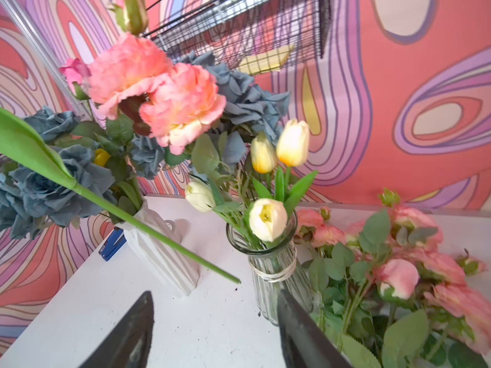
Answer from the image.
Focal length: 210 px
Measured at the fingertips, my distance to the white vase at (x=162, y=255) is 34.8 centimetres.
